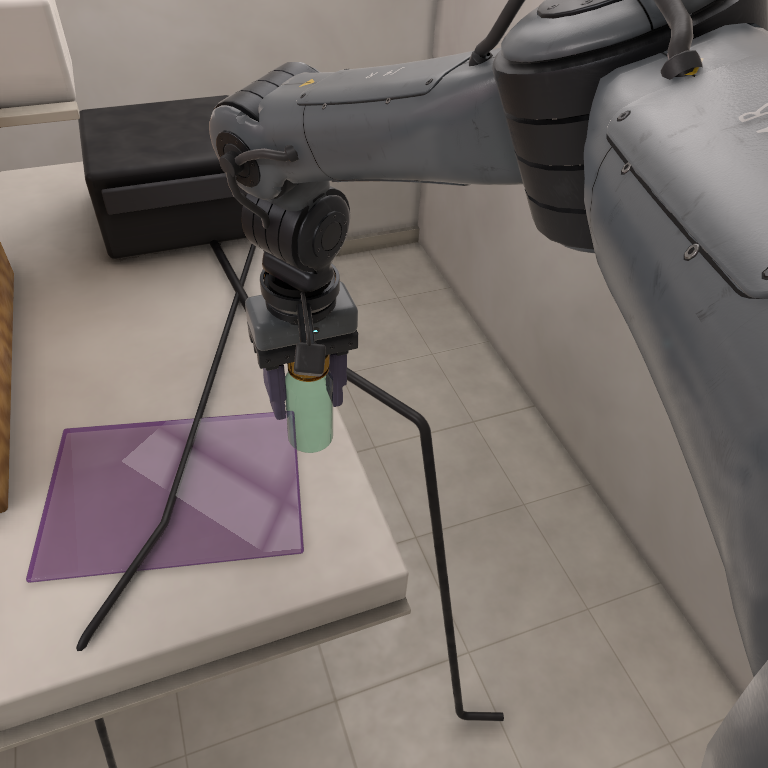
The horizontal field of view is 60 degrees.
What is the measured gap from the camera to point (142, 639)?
68.7cm

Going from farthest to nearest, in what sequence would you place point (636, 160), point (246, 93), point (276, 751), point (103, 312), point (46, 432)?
point (276, 751)
point (103, 312)
point (46, 432)
point (246, 93)
point (636, 160)

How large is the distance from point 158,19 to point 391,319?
3.524ft

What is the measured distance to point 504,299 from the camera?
1.999 meters

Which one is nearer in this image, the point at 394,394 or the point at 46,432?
the point at 46,432

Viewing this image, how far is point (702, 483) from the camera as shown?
0.391 feet

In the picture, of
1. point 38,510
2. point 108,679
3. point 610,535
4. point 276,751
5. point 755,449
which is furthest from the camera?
point 610,535

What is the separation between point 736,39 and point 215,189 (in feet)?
3.279

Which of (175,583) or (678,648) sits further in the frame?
(678,648)

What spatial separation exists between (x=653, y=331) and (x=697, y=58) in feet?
0.330

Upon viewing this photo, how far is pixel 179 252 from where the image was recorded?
117.2cm

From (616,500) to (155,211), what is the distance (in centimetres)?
125.5

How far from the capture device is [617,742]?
1326 mm

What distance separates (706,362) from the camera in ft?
0.381

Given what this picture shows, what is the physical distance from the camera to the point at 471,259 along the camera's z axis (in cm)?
215.1

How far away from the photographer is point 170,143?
111.7cm

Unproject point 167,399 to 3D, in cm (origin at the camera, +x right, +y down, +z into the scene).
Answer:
(-30.0, 2.1, 92.5)

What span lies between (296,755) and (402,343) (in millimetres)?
1222

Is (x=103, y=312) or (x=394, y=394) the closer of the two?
(x=103, y=312)

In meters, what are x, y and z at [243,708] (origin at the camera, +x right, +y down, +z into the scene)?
(-0.282, 0.652, 1.343)

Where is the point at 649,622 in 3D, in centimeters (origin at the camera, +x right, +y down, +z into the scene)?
(59.8, 53.8, 150.6)

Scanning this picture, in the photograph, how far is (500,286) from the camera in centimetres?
200.5

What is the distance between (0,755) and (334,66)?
6.259ft
